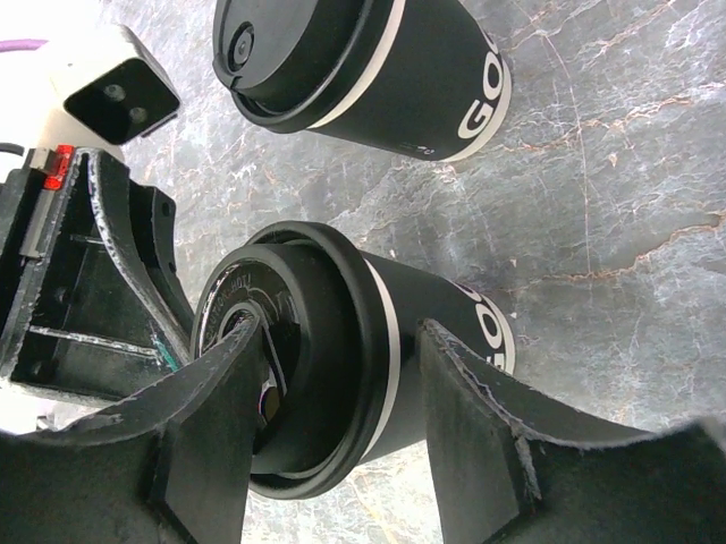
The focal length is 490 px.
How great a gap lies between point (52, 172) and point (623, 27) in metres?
0.240

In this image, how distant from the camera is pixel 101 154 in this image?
19.3cm

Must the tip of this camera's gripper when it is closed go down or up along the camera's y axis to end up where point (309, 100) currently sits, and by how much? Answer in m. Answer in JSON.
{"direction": "up", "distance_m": 0.075}

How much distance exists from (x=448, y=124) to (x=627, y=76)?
73 millimetres

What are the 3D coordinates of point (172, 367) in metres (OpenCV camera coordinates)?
(-0.072, 0.036, 0.182)

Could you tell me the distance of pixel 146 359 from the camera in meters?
0.185

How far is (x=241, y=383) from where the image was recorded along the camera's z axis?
0.367 feet

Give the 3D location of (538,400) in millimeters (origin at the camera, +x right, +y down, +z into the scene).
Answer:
(31, 23, 87)

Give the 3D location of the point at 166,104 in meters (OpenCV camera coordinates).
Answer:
(-0.098, -0.083, 0.239)

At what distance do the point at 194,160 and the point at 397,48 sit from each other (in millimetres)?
343

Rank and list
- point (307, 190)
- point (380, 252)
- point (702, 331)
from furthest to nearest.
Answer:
point (307, 190), point (380, 252), point (702, 331)

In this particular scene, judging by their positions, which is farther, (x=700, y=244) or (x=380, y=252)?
(x=380, y=252)

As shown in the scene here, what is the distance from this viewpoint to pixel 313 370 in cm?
12.7

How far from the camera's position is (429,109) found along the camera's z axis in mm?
198

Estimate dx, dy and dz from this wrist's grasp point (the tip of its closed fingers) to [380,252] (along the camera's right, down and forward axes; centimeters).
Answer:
(1.7, -2.9, 13.5)

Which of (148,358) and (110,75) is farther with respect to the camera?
(110,75)

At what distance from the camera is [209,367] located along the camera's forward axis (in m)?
0.101

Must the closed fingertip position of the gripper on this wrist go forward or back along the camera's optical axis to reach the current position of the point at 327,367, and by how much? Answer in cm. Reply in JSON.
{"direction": "back", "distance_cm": 2.0}

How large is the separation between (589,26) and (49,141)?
0.776 feet

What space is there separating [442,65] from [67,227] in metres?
0.160

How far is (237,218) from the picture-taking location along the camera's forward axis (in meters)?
0.396

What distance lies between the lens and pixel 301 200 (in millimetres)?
340

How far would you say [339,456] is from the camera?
133 millimetres

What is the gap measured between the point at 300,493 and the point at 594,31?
0.707 ft

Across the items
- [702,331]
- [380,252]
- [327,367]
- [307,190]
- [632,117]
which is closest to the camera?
[327,367]

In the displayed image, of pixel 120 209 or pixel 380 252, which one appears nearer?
pixel 120 209

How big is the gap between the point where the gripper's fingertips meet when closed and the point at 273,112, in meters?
0.086
